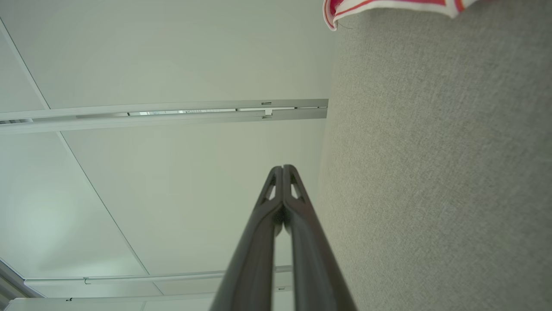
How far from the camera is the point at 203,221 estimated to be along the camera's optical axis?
3.179 ft

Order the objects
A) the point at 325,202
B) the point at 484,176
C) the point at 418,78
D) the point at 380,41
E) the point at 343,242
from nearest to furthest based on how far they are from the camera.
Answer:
the point at 484,176
the point at 418,78
the point at 380,41
the point at 343,242
the point at 325,202

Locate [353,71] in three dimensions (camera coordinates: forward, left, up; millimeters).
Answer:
(286, -104, 113)

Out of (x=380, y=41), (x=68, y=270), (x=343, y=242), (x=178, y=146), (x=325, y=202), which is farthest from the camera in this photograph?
(x=68, y=270)

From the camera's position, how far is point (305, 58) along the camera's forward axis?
68.3 centimetres

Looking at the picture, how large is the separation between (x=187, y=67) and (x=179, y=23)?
0.118 metres

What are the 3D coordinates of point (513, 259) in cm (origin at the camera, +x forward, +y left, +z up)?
(11.0, -13.1, -5.7)

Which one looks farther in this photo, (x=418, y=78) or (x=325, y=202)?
(x=325, y=202)

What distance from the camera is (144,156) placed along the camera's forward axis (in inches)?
30.34

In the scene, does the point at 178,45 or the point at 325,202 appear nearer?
the point at 325,202

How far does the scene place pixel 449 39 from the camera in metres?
0.138

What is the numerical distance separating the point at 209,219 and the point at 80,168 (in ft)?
1.712

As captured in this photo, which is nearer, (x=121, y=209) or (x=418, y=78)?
(x=418, y=78)

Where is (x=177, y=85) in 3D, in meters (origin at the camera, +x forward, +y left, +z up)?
(0.674, 0.313, 0.221)

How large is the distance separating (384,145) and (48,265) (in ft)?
5.211

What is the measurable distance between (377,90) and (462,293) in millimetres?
187

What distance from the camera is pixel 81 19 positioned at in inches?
21.53

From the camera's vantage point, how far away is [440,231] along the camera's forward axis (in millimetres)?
156

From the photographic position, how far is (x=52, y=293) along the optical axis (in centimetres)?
113.3

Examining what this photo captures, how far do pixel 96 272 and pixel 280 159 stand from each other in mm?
1120

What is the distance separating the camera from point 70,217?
85.6cm

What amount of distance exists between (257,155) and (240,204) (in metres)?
0.258

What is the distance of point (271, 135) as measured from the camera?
0.802m
